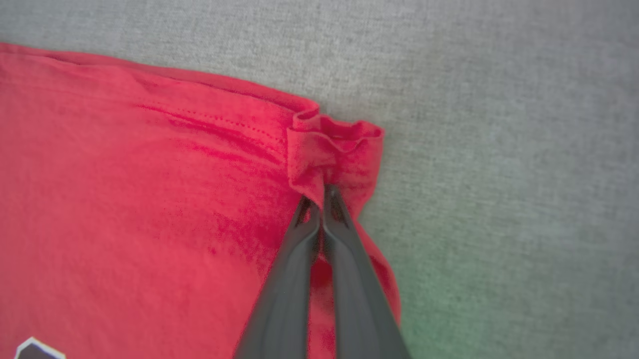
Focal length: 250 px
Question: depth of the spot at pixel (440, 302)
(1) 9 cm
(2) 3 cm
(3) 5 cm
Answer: 1

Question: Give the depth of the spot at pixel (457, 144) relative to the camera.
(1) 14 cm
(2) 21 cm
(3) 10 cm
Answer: 3

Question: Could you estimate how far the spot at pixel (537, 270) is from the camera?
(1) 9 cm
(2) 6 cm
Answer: 1

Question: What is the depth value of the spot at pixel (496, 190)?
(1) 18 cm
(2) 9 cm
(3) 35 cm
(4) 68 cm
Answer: 2

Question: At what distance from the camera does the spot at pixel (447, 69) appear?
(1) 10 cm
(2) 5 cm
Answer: 1

